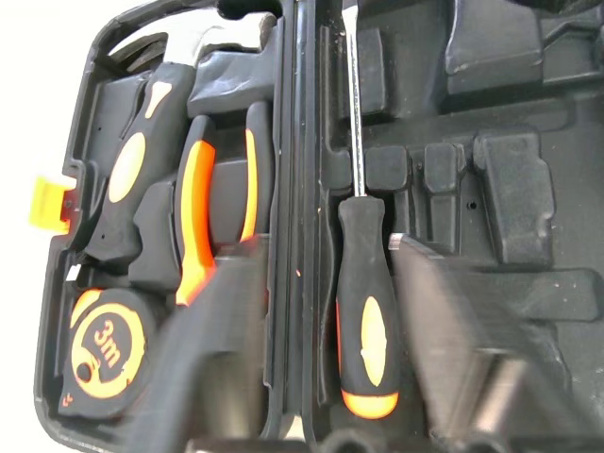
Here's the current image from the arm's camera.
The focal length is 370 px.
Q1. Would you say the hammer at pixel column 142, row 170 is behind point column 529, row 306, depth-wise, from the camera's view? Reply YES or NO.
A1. YES

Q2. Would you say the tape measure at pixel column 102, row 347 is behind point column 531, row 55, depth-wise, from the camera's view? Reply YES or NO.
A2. YES

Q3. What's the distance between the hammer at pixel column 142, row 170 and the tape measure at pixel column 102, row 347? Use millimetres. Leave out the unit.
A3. 92

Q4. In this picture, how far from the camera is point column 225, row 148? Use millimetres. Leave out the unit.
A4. 199

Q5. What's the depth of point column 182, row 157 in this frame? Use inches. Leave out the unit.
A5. 7.6

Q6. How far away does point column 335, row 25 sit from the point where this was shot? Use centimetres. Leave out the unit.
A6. 18.0

